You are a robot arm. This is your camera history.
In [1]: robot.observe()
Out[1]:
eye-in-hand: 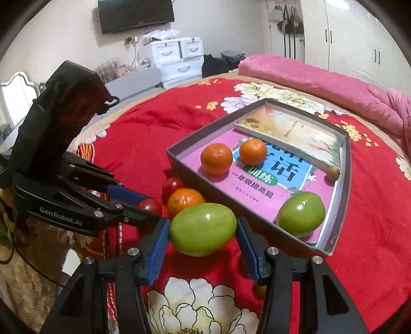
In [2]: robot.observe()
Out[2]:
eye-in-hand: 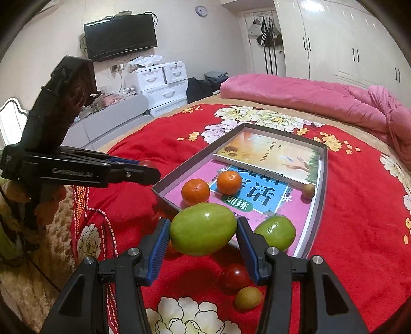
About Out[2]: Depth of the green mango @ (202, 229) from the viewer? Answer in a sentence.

The image puts the green mango @ (202, 229) at a depth of 0.098 meters.

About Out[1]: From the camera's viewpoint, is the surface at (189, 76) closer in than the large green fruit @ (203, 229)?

No

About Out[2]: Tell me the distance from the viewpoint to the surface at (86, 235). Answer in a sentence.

The surface at (86, 235) is at a depth of 0.220 meters.

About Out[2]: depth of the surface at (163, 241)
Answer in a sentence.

The image puts the surface at (163, 241) at a depth of 0.094 meters.

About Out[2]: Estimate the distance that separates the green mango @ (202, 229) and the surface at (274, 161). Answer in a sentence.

The green mango @ (202, 229) and the surface at (274, 161) are 0.234 meters apart.

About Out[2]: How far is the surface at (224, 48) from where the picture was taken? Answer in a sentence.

Seen from the camera, the surface at (224, 48) lies at a depth of 2.050 meters.

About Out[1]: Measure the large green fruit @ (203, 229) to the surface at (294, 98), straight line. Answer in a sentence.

The direct distance between the large green fruit @ (203, 229) and the surface at (294, 98) works out to 0.507 meters.

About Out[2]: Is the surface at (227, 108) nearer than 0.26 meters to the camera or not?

No

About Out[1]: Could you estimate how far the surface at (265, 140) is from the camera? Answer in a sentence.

In camera coordinates, the surface at (265, 140) has a depth of 0.250 meters.

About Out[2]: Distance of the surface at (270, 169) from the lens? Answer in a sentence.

The surface at (270, 169) is at a depth of 0.257 meters.

